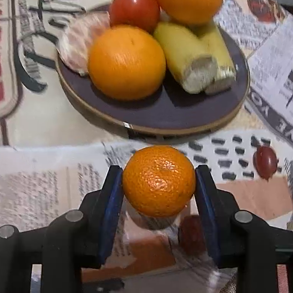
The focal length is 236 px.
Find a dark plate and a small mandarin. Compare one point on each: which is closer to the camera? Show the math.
Dark plate: at (178, 111), depth: about 19.8 cm
Small mandarin: at (159, 180), depth: about 10.0 cm
Comparison: 10.0 < 19.8
Answer: small mandarin
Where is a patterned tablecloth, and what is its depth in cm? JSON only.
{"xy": [7, 180], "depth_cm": 14.0}
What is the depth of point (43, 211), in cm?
13.4
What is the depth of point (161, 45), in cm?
19.9
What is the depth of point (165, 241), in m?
0.137
